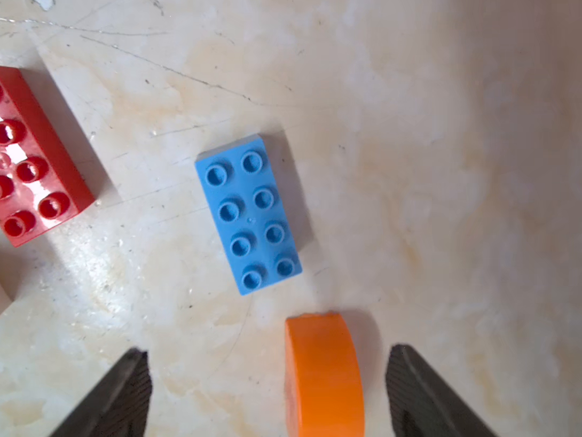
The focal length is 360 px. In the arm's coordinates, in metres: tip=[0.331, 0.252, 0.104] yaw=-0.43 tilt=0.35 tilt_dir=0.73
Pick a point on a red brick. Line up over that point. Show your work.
Red brick: at (7, 155)
Spot straight below the gripper: (243, 265)
Error right in the picture: about -0.098 m
Error up in the picture: about 0.050 m
Picture right, in the arm's axes = (cos(yaw), sin(yaw)) = (cos(-0.43), sin(-0.43)) = (0.909, -0.417)
Picture up, in the arm's axes = (-sin(yaw), cos(yaw)) = (0.417, 0.909)
Move = error right * picture right + error up * picture up = -0.098 * (0.909, -0.417) + 0.050 * (0.417, 0.909) = (-0.068, 0.086) m
Target = tip + move = (0.331, 0.252) + (-0.068, 0.086) = (0.263, 0.338) m
Distance to move = sqrt((-0.068)^2 + 0.086^2) = 0.110 m
Lined up before the move (within 0.02 m)? 0.110 >= 0.02, so no
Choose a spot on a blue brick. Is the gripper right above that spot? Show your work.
Blue brick: at (249, 213)
Spot straight below the gripper: (243, 265)
Error right in the picture: about 0.003 m
Error up in the picture: about 0.023 m
Picture right, in the arm's axes = (cos(yaw), sin(yaw)) = (cos(-0.43), sin(-0.43)) = (0.909, -0.417)
Picture up, in the arm's axes = (-sin(yaw), cos(yaw)) = (0.417, 0.909)
Move = error right * picture right + error up * picture up = 0.003 * (0.909, -0.417) + 0.023 * (0.417, 0.909) = (0.012, 0.020) m
Target = tip + move = (0.331, 0.252) + (0.012, 0.020) = (0.343, 0.272) m
Distance to move = sqrt(0.012^2 + 0.020^2) = 0.023 m
Lined up (within 0.02 m)? 0.023 >= 0.02, so no
